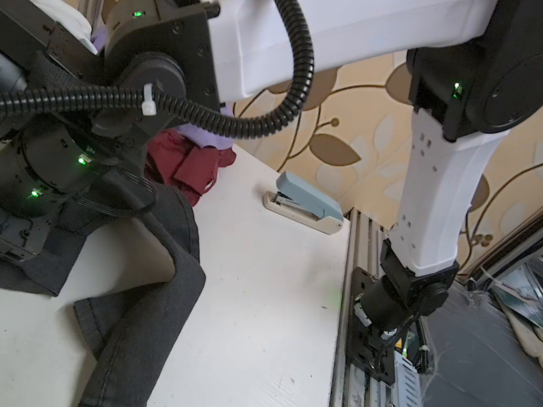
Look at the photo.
Query: Which is nearer to the camera, would you say: the surface at (60,343) or the surface at (433,7)?
Result: The surface at (433,7)
Query: What's the distance between the surface at (104,222) and the surface at (525,28)? No need to be exact.
Result: 41 centimeters
Query: How far into the scene is the surface at (525,28), counting from the camera? No need to be exact.
Result: 26 centimeters
Query: What is the Euclidean distance between the surface at (14,56) and the surface at (117,55)? No need to be exact.
Result: 6 centimeters
Query: Relative to the camera, is the surface at (442,249) farther off than the surface at (14,56)?
Result: Yes
